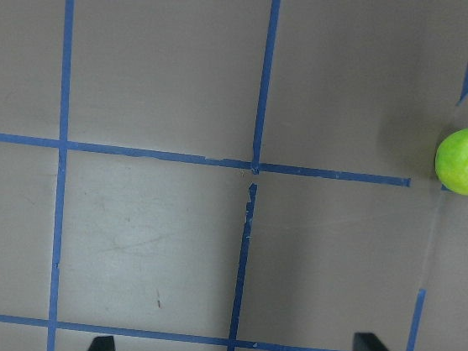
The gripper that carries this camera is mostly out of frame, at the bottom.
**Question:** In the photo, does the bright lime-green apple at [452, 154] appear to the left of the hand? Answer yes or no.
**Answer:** No

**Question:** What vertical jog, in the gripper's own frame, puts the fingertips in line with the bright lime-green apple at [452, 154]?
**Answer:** It's 0.082 m up.

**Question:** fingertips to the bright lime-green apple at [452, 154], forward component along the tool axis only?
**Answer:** Roughly 0.288 m ahead of the tips.

